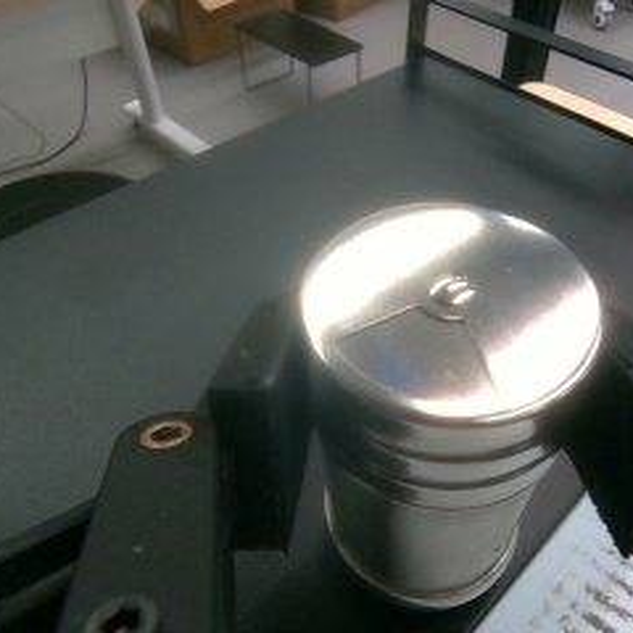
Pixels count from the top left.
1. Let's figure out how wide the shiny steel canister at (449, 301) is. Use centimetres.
2.9 cm
